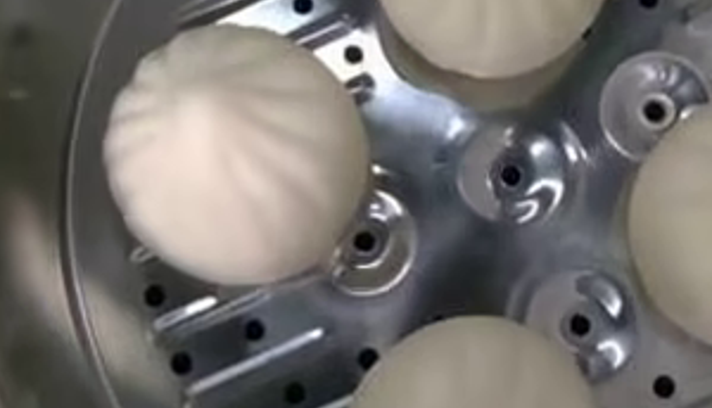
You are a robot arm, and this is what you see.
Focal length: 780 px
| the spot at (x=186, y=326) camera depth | 25 centimetres. |
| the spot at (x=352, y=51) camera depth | 26 centimetres. |
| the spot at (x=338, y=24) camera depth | 27 centimetres. |
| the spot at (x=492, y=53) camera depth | 24 centimetres. |
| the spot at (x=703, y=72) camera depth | 25 centimetres. |
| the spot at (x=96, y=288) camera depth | 25 centimetres. |
